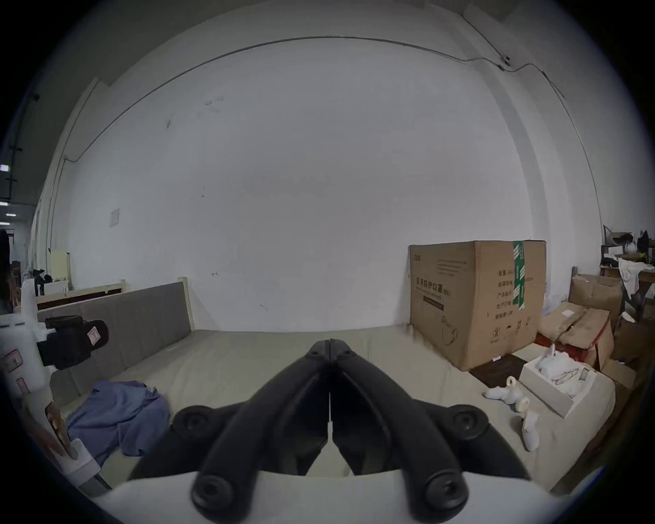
Compute the depth of the surface at (275, 276) in camera coordinates.
45.0 inches
whether the surface at (286, 104) is farther from the viewer than the surface at (440, 363)
True or false?
true
Which has the larger depth value, the surface at (275, 395) or the surface at (212, 294)?
the surface at (212, 294)
What's the distance to the surface at (240, 257) from the camera position?
44.8 inches
What's the depth to the surface at (382, 218)?
44.2 inches
